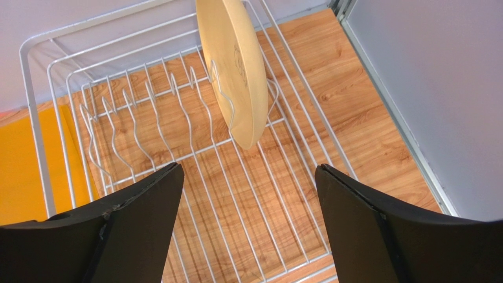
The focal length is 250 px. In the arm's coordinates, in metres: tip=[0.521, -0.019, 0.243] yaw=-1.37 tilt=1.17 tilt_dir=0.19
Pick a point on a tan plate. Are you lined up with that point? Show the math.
Tan plate: at (228, 22)
Where the gripper would land if lowered vertically: (247, 197)
Error right in the image ≈ -0.015 m
Error up in the image ≈ 0.130 m
Image right, in the arm's axes = (cos(yaw), sin(yaw)) = (cos(-1.37), sin(-1.37)) = (0.199, -0.980)
Image up, in the arm's axes = (-sin(yaw), cos(yaw)) = (0.980, 0.199)
Move = error right × image right + error up × image up = -0.015 × (0.199, -0.980) + 0.130 × (0.980, 0.199) = (0.124, 0.041) m
New position = tip + move = (0.521, -0.019) + (0.124, 0.041) = (0.645, 0.022) m
Distance to move = √(0.124² + 0.041²) = 0.131 m
Lined up (within 0.02 m)? 0.131 ≥ 0.02, so no
